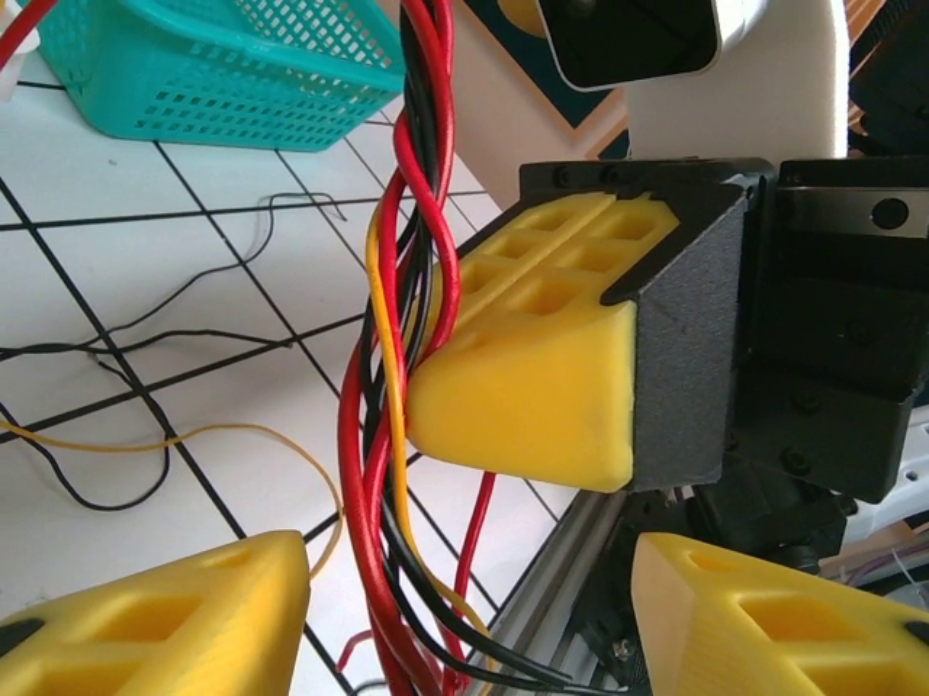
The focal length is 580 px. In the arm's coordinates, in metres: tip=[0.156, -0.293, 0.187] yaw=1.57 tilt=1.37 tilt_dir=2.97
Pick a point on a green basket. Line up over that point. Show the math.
Green basket: at (203, 73)
Going straight down, the gripper lands at: (447, 573)
Offset right in the image: about -0.110 m
Offset up in the image: about 0.290 m
Image right, in the arm's axes = (cos(yaw), sin(yaw)) = (cos(1.57), sin(1.57)) = (0.001, 1.000)
Image up, in the arm's axes = (-sin(yaw), cos(yaw)) = (-1.000, 0.001)
Move = offset right * image right + offset up * image up = -0.110 * (0.001, 1.000) + 0.290 * (-1.000, 0.001) = (-0.290, -0.110) m
New position = tip + move = (0.156, -0.293) + (-0.290, -0.110) = (-0.134, -0.403) m
Distance to move = sqrt((-0.290)^2 + (-0.110)^2) = 0.310 m
Already lined up (within 0.02 m)? 0.310 >= 0.02, so no
